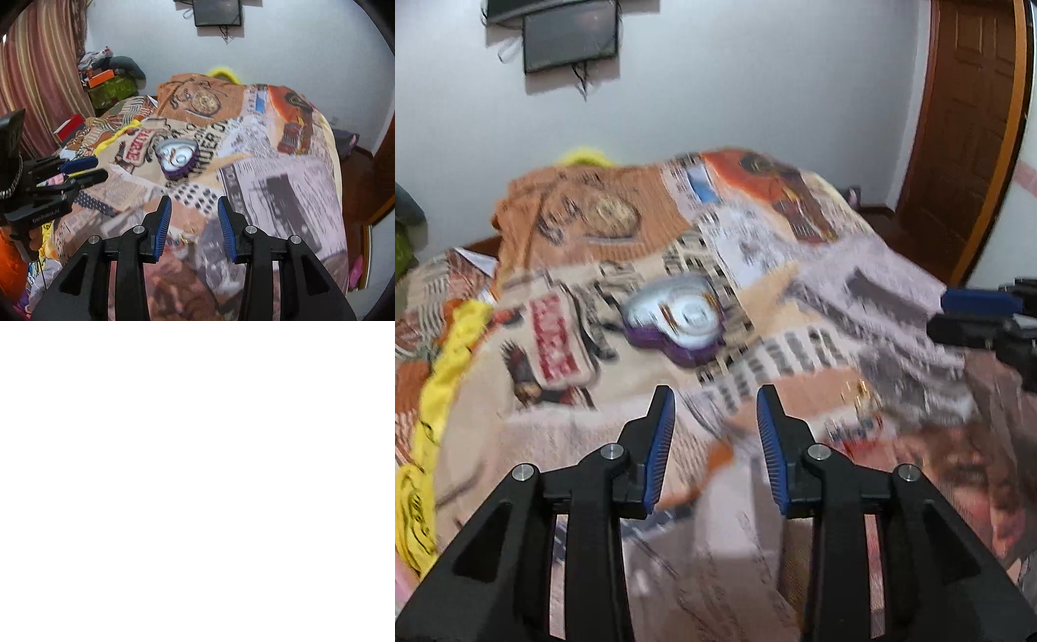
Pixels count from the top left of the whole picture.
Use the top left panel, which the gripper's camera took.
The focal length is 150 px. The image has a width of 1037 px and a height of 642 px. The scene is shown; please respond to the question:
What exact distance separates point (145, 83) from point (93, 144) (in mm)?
1168

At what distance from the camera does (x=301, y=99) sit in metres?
0.508

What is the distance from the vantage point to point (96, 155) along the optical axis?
1.605 feet

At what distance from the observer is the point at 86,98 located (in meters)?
1.370

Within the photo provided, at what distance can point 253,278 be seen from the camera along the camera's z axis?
4.3cm

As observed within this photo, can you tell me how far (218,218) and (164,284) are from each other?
11.7 cm

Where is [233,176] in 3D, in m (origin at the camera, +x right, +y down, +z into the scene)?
(0.070, 0.023, 0.258)

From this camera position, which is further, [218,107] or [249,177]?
[218,107]

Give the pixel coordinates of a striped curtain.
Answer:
[37, 73]

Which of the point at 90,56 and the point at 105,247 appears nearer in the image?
the point at 105,247

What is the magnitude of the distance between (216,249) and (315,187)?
0.764 feet

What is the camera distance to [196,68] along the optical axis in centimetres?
125.6

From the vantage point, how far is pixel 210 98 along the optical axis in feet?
2.004

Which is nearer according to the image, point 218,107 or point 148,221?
point 148,221

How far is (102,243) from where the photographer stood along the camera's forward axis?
2.54 inches

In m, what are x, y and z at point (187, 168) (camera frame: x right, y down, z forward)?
(-0.010, 0.011, 0.317)

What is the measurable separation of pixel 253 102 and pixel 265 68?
2.456 feet

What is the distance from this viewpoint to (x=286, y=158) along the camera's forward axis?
0.306 meters
